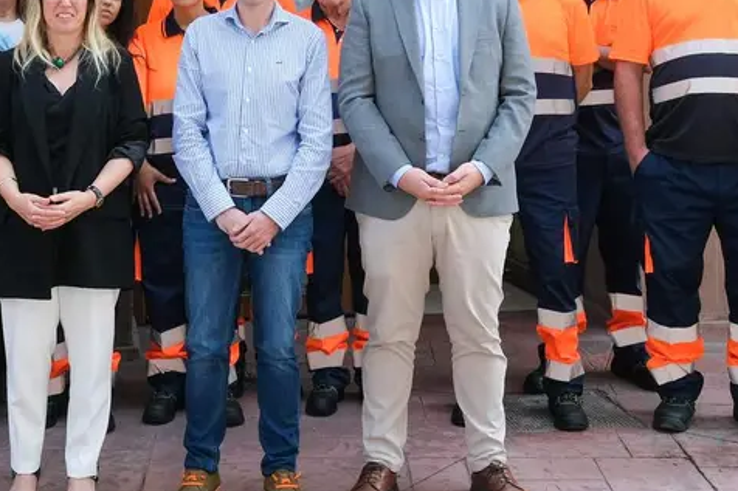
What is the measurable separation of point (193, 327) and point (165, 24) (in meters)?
1.59

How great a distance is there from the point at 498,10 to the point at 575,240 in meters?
1.44

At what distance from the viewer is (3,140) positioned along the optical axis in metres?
4.28

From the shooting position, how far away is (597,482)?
4828 mm

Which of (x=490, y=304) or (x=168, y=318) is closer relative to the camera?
(x=490, y=304)

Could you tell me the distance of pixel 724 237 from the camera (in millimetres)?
5368

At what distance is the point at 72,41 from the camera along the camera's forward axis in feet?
14.1

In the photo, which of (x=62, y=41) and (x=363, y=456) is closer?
(x=62, y=41)

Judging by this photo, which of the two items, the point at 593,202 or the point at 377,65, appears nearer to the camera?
the point at 377,65

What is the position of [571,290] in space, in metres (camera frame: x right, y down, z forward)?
(0.80, 0.17, 5.49)

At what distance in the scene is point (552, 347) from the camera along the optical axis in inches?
218

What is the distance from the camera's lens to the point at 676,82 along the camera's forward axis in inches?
208

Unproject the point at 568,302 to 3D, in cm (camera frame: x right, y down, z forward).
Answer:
(78, 22, 549)

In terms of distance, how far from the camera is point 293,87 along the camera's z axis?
4353 millimetres

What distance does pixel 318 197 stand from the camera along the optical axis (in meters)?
5.48

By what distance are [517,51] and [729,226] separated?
1371mm

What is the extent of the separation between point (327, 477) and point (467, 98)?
58.0 inches

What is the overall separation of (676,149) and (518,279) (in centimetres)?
234

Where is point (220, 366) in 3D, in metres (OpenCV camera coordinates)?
(-0.49, 0.40, 4.46)

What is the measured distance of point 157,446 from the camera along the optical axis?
16.9ft

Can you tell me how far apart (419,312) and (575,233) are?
50.6 inches
